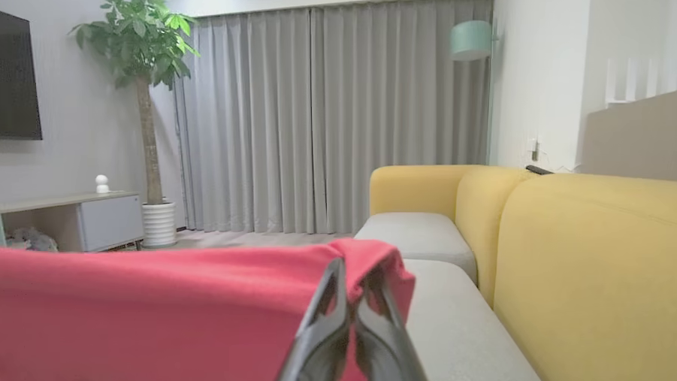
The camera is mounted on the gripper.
What's the depth of the spot at pixel [312, 89] in this frame? 11.7 feet
Is the separation between the spot at pixel [529, 37] and the camera under 3 feet? No
Given the spot at pixel [296, 207] and the yellow backrest located at [657, 300], return the one farther from the camera. The spot at pixel [296, 207]
What's the distance from my viewpoint to the spot at pixel [391, 178]? 8.7 feet
delta depth the spot at pixel [315, 176] vs the spot at pixel [18, 186]? 4.3 feet
